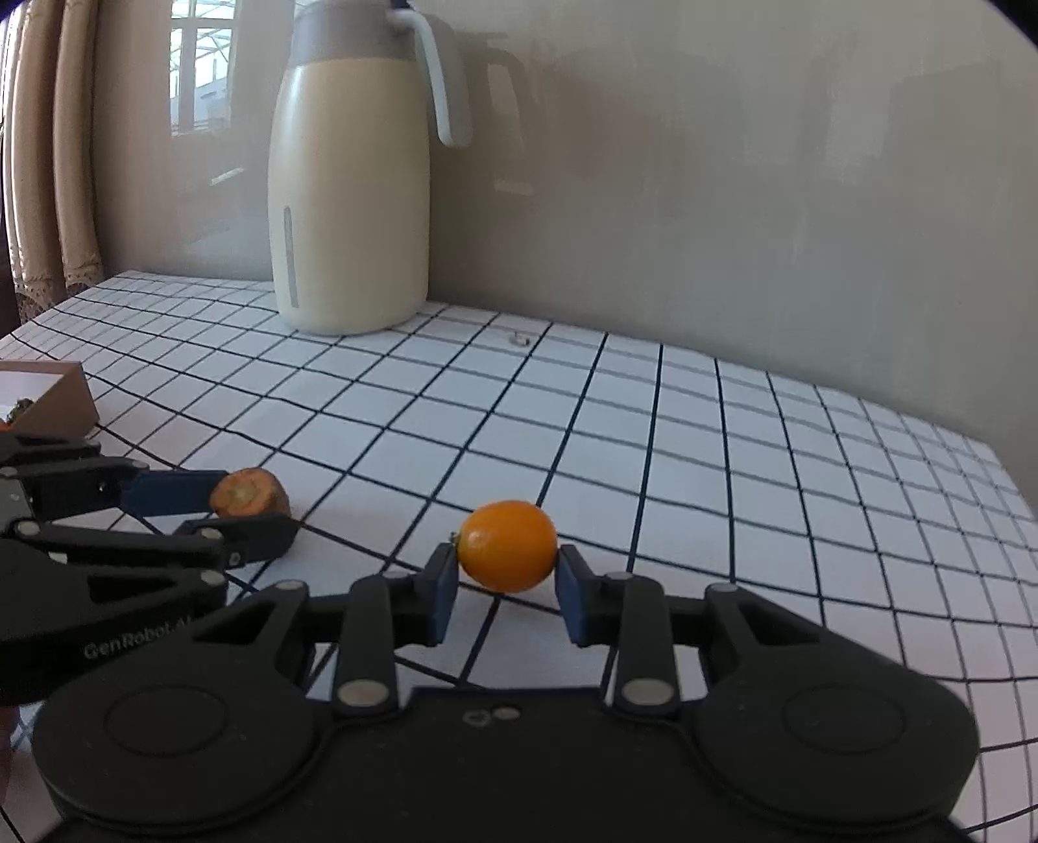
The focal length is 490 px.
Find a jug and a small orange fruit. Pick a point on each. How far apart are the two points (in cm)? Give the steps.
Jug: pixel (348, 206), depth: about 30.4 cm
Small orange fruit: pixel (506, 543), depth: about 14.0 cm
Offset across the image: about 22.9 cm
Depth offset = 30.4 - 14.0 = 16.4 cm
Distance = sqrt(offset across the image^2 + depth offset^2) = sqrt(22.9^2 + 16.4^2) = 28.2 cm
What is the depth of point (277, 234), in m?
0.322
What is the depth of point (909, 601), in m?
0.176
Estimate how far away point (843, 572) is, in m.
0.195
